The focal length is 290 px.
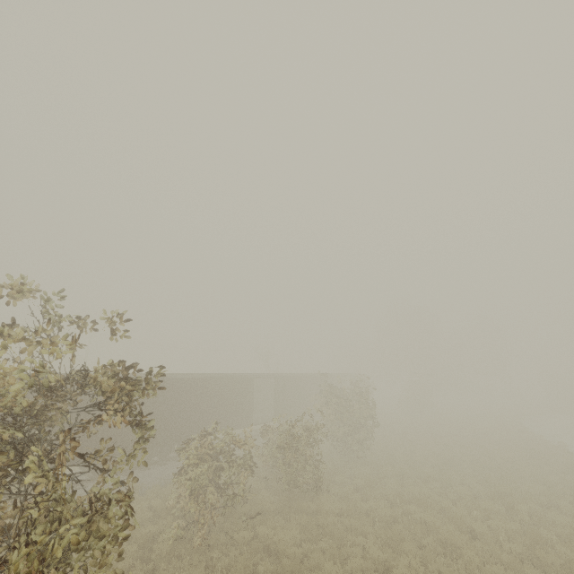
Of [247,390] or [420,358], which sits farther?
[420,358]

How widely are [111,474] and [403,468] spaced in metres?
17.4

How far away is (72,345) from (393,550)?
36.6 ft

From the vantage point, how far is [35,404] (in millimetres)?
4930

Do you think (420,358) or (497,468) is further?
(420,358)

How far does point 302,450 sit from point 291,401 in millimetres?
15086

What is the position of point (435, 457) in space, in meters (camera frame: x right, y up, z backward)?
(9.83, -11.31, -19.00)

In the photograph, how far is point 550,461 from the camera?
56.8 ft

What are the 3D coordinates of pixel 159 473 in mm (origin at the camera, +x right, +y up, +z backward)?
(-6899, -10094, -15492)

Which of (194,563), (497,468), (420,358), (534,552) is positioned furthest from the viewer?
(420,358)

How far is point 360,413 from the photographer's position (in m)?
21.7

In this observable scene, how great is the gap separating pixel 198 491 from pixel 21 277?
369 inches

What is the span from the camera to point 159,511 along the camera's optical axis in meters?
11.6

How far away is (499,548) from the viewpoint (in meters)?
8.92

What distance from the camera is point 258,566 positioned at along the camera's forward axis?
8.46 m

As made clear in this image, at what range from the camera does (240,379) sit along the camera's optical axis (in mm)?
22109

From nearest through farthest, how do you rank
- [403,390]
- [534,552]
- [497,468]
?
[534,552], [497,468], [403,390]

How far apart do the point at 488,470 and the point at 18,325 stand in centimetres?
2314

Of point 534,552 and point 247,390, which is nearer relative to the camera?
point 534,552

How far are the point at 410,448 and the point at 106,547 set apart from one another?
22176mm

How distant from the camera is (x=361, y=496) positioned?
13.8 meters
